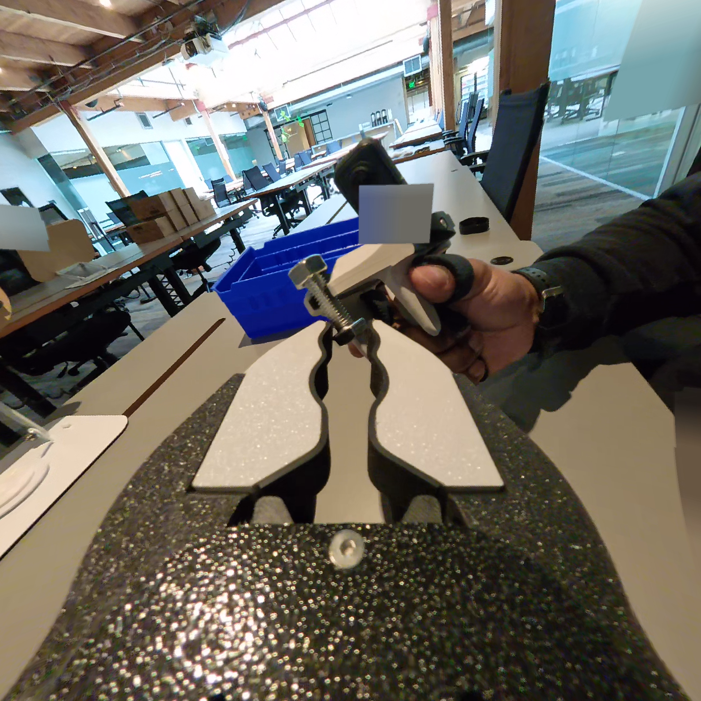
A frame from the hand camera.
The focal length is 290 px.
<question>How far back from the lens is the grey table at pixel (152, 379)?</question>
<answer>470 mm</answer>
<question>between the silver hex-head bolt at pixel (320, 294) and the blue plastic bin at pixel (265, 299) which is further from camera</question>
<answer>the blue plastic bin</answer>
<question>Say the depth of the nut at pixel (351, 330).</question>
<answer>128 mm</answer>
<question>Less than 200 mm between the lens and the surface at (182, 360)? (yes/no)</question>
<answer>no</answer>
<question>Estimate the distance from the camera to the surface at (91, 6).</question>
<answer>3903 mm</answer>
